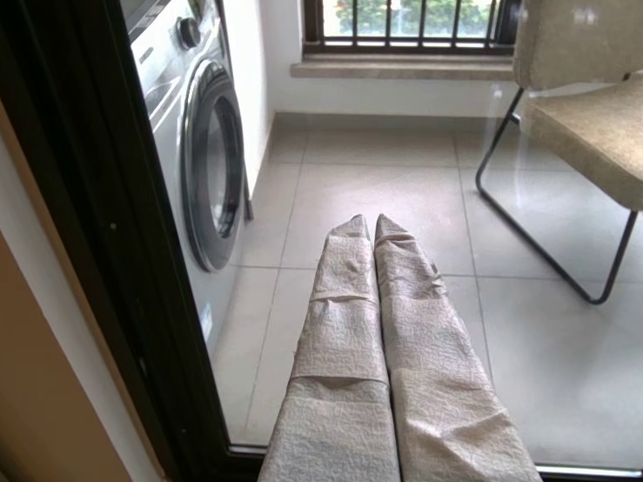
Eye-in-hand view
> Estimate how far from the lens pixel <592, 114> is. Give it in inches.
59.8 in
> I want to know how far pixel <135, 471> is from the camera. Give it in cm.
102.7 cm
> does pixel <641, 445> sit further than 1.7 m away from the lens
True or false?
False
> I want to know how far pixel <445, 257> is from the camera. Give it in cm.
157.7 cm
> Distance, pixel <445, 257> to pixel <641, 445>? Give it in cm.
65.5 cm
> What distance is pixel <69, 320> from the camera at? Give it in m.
0.786 m
